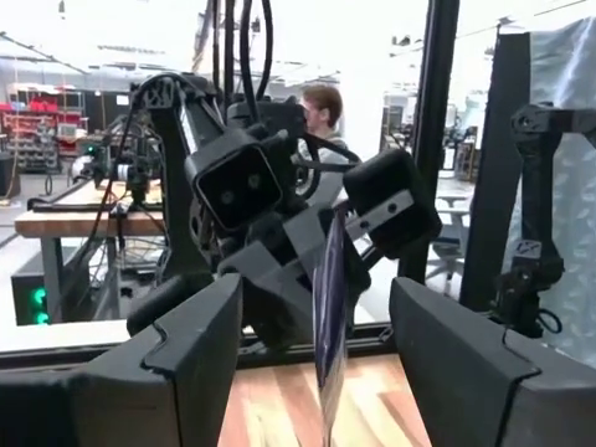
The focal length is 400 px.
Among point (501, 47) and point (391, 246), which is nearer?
point (391, 246)

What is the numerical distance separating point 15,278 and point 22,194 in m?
4.014

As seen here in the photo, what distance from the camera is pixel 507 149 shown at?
2.226 m

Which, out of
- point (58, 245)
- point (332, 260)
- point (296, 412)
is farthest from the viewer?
point (58, 245)

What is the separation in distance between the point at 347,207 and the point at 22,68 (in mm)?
5883

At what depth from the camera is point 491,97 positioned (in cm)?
219.0

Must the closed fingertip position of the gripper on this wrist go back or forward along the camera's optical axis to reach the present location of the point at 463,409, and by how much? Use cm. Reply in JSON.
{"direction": "back", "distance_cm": 3.7}

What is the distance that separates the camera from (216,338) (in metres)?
0.077

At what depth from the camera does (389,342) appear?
67.0 centimetres

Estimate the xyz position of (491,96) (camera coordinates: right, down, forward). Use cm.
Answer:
(104.0, -68.6, 218.9)

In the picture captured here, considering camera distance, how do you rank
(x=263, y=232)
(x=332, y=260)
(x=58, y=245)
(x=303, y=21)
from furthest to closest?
(x=303, y=21) → (x=58, y=245) → (x=263, y=232) → (x=332, y=260)

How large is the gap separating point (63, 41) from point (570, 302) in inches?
218.75

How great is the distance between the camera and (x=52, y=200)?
1.675 m

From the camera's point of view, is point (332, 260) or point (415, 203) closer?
point (332, 260)

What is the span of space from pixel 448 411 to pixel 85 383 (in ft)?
0.222

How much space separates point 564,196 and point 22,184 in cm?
575.0

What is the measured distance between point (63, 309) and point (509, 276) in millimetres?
1600

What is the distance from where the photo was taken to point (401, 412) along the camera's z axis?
53.0 centimetres

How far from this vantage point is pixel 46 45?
4638mm

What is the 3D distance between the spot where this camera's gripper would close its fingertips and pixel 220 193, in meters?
0.143

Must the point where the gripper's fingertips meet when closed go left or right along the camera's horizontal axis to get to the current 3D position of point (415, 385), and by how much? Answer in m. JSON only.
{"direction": "right", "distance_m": 0.019}

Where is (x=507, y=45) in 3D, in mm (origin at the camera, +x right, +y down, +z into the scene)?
(1096, -935, 2127)

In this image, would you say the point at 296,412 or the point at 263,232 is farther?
the point at 296,412

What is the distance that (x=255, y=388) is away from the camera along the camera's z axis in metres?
0.564

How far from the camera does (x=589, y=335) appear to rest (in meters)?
2.163

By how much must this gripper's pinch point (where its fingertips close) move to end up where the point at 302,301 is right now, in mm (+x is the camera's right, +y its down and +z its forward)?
(-6, 16, 78)

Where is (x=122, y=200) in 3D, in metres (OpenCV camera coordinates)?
(-0.724, -0.094, 1.634)
